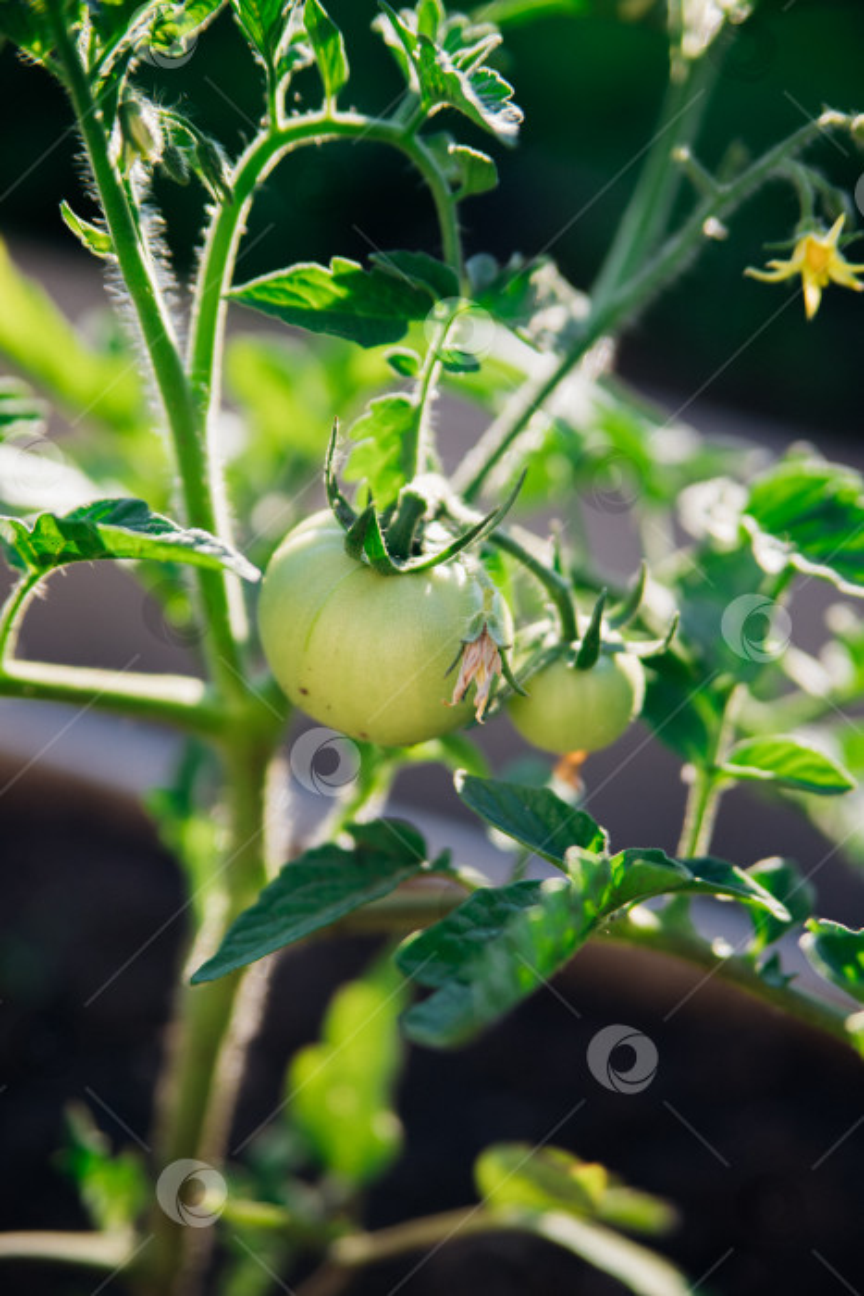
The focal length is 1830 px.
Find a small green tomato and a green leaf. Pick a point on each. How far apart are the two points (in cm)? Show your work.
Small green tomato: at (365, 637), depth ≈ 31.3 cm
Green leaf: at (320, 893), depth ≈ 33.8 cm
Difference across the image ≈ 4.8 cm
Depth difference = 33.8 - 31.3 = 2.5 cm
Distance = sqrt(difference across the image^2 + depth difference^2) = sqrt(4.8^2 + 2.5^2) = 5.4 cm
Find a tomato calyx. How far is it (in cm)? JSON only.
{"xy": [406, 524], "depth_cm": 32.1}
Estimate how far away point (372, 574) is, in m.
0.318
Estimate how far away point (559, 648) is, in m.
0.338
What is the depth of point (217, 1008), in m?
0.435
